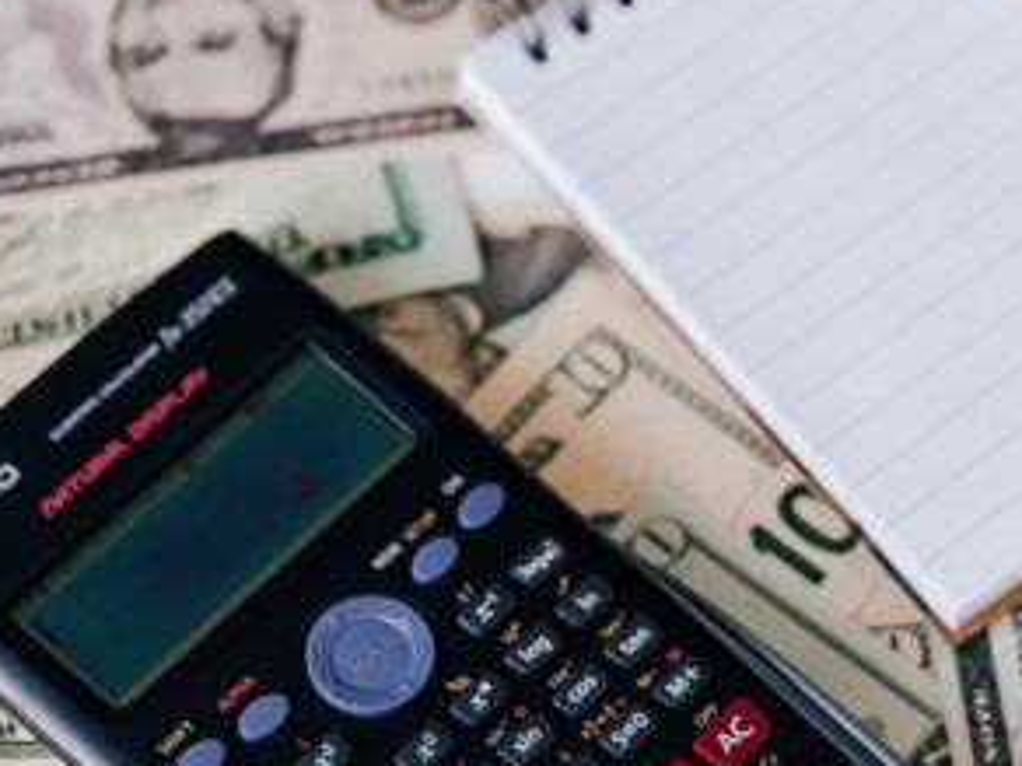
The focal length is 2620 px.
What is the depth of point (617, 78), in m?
0.460
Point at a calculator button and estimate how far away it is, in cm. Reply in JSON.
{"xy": [369, 655], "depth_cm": 41.3}
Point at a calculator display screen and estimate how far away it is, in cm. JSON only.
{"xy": [211, 526], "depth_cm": 42.2}
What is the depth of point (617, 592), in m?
0.419
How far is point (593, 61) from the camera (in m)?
0.461
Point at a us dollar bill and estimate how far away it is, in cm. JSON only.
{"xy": [680, 438], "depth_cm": 45.7}
